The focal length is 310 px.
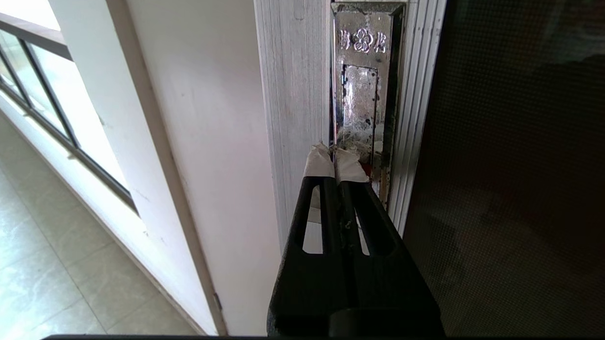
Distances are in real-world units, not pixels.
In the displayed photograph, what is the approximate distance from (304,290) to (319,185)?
4.6 centimetres

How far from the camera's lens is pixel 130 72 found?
2.633ft

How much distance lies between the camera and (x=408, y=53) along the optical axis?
113 millimetres

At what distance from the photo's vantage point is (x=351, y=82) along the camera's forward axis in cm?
12.8

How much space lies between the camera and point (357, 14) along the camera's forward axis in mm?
115

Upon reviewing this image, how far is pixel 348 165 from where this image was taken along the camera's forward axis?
0.12 m

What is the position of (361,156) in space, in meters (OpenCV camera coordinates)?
(0.026, -0.006, 0.141)

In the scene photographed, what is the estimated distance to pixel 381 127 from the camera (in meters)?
0.13

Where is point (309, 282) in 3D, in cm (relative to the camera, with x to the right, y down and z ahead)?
(0.2, 2.6, 7.4)

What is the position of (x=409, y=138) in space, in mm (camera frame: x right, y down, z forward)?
(45, -13, 132)

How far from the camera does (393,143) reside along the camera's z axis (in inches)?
5.31

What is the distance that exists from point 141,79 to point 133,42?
0.09 m

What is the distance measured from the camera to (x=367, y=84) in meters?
0.12

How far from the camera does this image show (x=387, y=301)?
69 millimetres

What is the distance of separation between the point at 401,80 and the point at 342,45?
2.7cm
